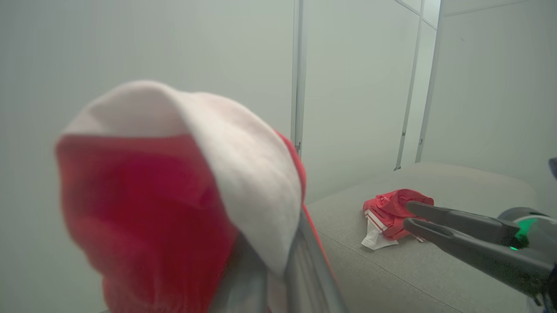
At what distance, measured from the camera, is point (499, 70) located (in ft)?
3.326

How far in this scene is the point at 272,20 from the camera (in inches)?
28.62

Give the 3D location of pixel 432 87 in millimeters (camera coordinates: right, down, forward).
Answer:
(952, -395, 1285)

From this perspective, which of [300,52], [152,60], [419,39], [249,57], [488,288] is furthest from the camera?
[419,39]

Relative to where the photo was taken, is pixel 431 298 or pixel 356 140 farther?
pixel 356 140

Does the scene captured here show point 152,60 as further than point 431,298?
Yes

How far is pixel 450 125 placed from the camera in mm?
1240

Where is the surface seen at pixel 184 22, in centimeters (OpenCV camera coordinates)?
(-24.9, -34.9, 56.5)

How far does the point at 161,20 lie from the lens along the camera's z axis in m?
0.532

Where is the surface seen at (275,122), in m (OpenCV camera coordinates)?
(-0.008, -0.113, 0.837)

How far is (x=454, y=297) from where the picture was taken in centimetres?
35.5

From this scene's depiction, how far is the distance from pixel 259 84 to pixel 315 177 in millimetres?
539

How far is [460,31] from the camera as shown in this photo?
1.125 metres

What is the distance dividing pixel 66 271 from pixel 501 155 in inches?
70.84

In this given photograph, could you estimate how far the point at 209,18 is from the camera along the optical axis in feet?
1.975

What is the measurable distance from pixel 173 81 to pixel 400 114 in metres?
1.428

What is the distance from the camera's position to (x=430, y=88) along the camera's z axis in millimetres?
1297

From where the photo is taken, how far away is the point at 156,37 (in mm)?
533

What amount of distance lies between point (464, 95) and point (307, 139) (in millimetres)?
968

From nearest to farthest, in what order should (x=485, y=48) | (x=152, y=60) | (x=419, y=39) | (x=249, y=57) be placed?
1. (x=152, y=60)
2. (x=249, y=57)
3. (x=485, y=48)
4. (x=419, y=39)

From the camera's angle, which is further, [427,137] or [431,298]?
[427,137]

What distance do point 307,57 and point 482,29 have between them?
99.2cm

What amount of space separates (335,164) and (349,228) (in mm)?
611
